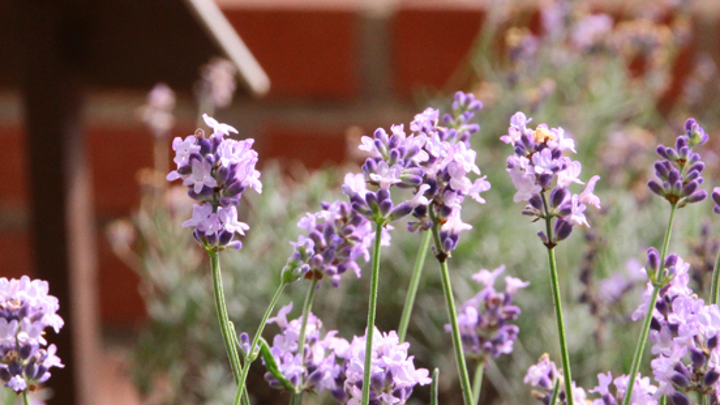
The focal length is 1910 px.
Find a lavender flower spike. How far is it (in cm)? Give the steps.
Pixel: (215, 183)
Edges: (210, 116), (221, 250)
Apparent span = √((221 − 210)² + (250 − 116)²) = 134 px
True span ≈ 3.4 cm
Depth = focal length × true span / apparent span = 1910 × 3.4 / 134 = 48.5 cm
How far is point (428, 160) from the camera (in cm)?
49.2
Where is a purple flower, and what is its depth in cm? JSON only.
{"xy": [697, 353], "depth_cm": 47.7}
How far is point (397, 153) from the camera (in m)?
0.495
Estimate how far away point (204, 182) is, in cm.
48.7
